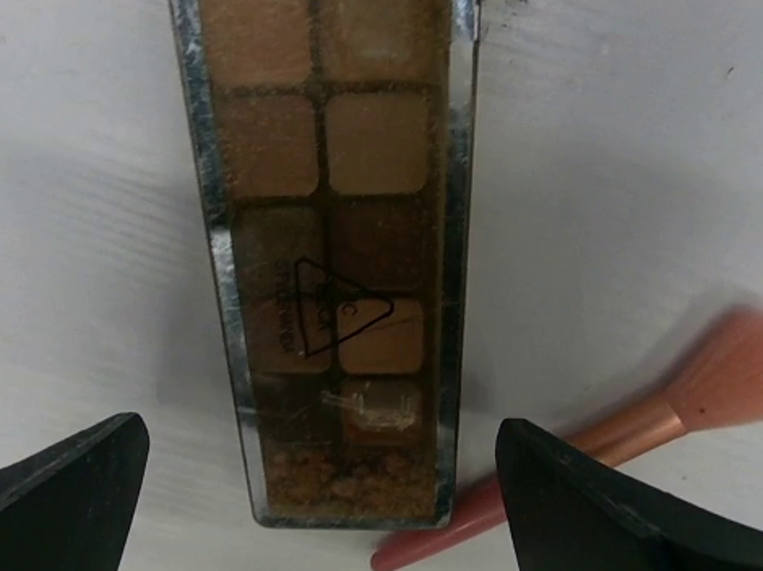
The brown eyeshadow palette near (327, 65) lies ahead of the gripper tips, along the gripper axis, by 1.1 inches.
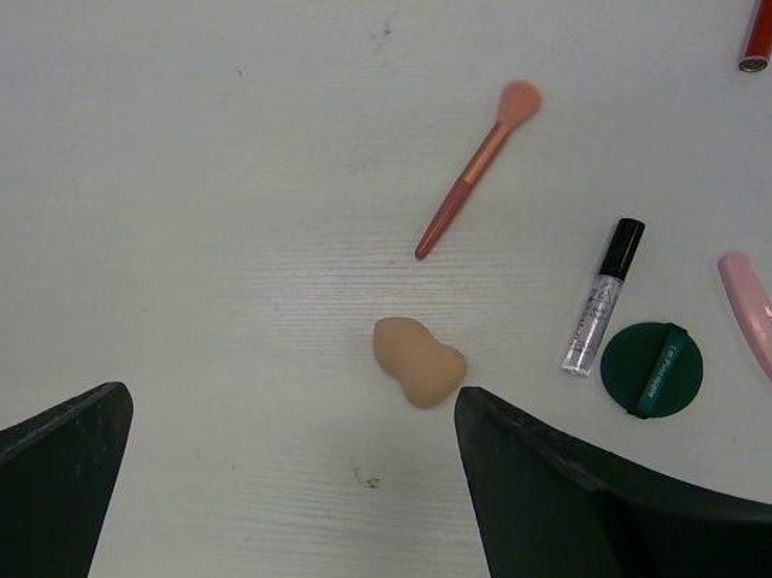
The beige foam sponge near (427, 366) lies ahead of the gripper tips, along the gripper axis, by 3.5 inches.
